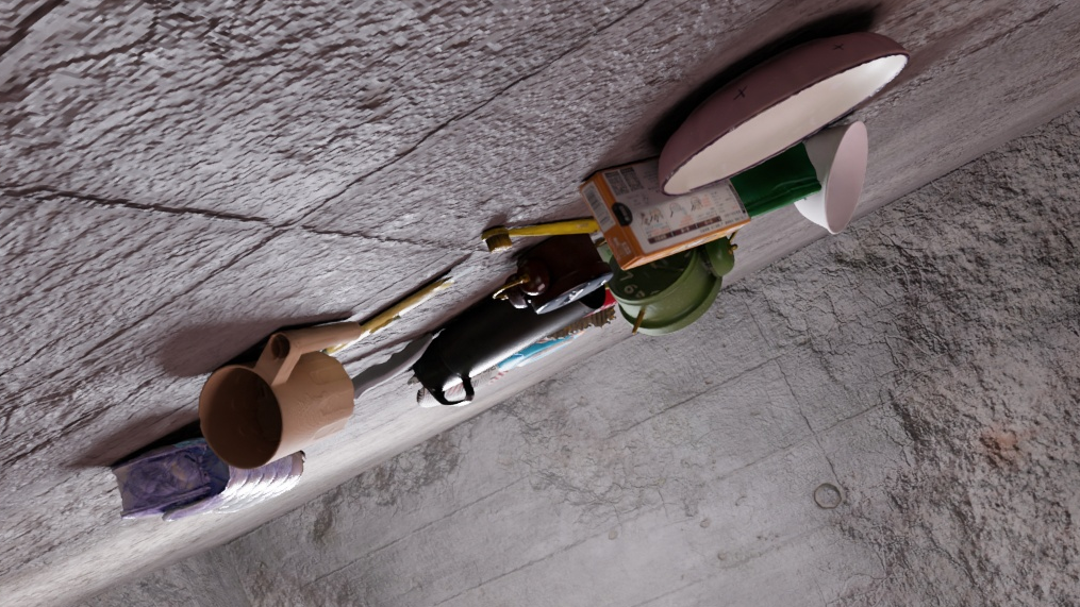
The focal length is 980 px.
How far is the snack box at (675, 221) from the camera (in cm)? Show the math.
Edges: (597, 226), (729, 181)
True span parallel to the image plane ≈ 11.1 cm
Apparent span = sqrt((729 - 597)^2 + (226 - 181)^2) = 139 px
Distance from the camera = focal length * true span / apparent span = 980 * 11.1 / 139 = 78.3 cm
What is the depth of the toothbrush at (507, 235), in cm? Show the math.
Edges: (484, 242), (594, 219)
True span parallel to the image plane ≈ 9.5 cm
Apparent span = sqrt((594 - 484)^2 + (242 - 219)^2) = 112 px
Distance from the camera = focal length * true span / apparent span = 980 * 9.5 / 112 = 83.1 cm
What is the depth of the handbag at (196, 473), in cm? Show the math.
Edges: (118, 488), (303, 461)
True span parallel to the image plane ≈ 19.5 cm
Apparent span = sqrt((303 - 118)^2 + (488 - 461)^2) = 187 px
Distance from the camera = focal length * true span / apparent span = 980 * 19.5 / 187 = 102.2 cm
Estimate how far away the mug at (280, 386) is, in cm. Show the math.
Edges: (197, 412), (362, 330)
True span parallel to the image plane ≈ 15.0 cm
Apparent span = sqrt((362 - 197)^2 + (412 - 330)^2) = 184 px
Distance from the camera = focal length * true span / apparent span = 980 * 15.0 / 184 = 79.9 cm
